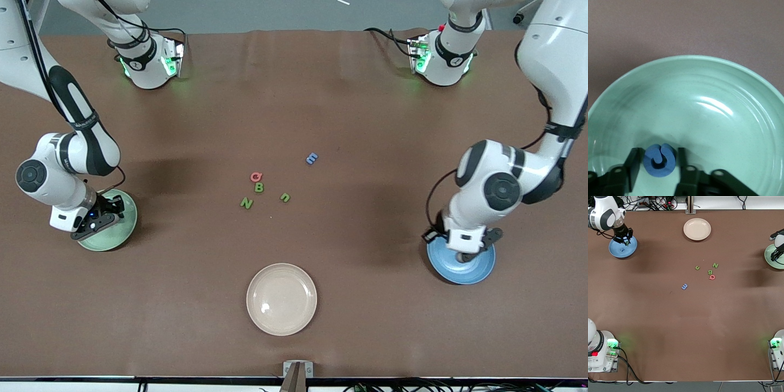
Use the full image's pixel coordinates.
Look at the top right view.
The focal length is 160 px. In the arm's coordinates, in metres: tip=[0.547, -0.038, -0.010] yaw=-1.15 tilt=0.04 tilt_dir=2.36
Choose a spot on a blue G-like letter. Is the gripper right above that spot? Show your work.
Blue G-like letter: pixel (658, 161)
Where the gripper would land: (658, 156)
Gap right in the picture ≈ 0.002 m
Gap up in the picture ≈ 0.005 m (measured parallel to the ground, though from here the point appears below the landing spot)
Picture right, in the arm's axes = (cos(yaw), sin(yaw)) = (cos(-1.15), sin(-1.15)) = (0.408, -0.913)
Picture up, in the arm's axes = (-sin(yaw), cos(yaw)) = (0.913, 0.408)
Move = gap right × picture right + gap up × picture up = 0.002 × (0.408, -0.913) + 0.005 × (0.913, 0.408) = (0.005, 0.000) m
Goal = tip + move = (0.547, -0.038) + (0.005, 0.000) = (0.552, -0.038) m
Distance to move = √(0.005² + 0.000²) = 0.005 m
Lined up (within 0.02 m)? 0.005 < 0.02, so yes
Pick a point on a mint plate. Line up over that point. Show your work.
Mint plate: pixel (708, 106)
Where the gripper would land: (658, 156)
Gap right in the picture ≈ 0.049 m
Gap up in the picture ≈ 0.054 m
Picture right, in the arm's axes = (cos(yaw), sin(yaw)) = (cos(-1.15), sin(-1.15)) = (0.408, -0.913)
Picture up, in the arm's axes = (-sin(yaw), cos(yaw)) = (0.913, 0.408)
Move = gap right × picture right + gap up × picture up = 0.049 × (0.408, -0.913) + 0.054 × (0.913, 0.408) = (0.069, -0.023) m
Goal = tip + move = (0.547, -0.038) + (0.069, -0.023) = (0.616, -0.061) m
Distance to move = √(0.069² + (-0.023)²) = 0.073 m
Already lined up (within 0.02 m)? 0.073 ≥ 0.02, so no
